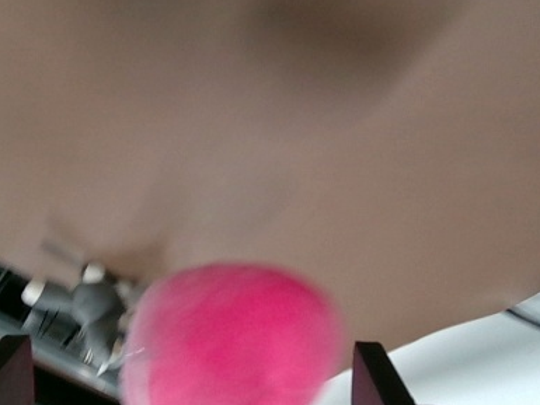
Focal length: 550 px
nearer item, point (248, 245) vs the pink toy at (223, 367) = pink toy at (223, 367)
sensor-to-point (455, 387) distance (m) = 1.092
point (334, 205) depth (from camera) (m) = 0.744
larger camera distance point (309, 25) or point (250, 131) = point (250, 131)
